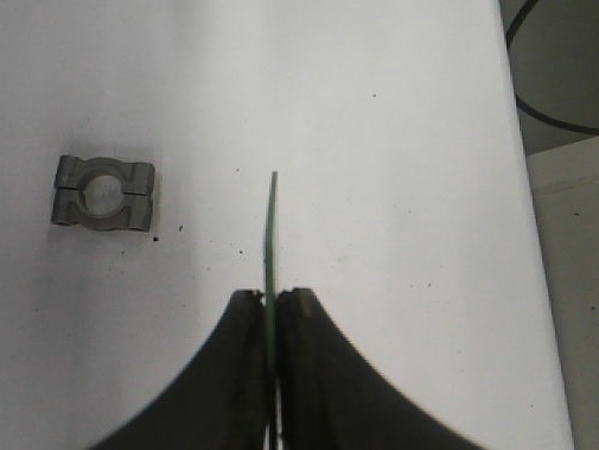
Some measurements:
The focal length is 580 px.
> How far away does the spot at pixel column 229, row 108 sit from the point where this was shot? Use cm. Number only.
33.9
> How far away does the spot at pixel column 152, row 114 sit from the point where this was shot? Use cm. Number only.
33.6
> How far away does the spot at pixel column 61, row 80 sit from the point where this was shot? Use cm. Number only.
33.8
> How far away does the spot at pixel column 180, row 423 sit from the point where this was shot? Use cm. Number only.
7.0
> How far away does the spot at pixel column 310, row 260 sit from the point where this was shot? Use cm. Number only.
32.2
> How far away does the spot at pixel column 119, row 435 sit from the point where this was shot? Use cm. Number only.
6.8
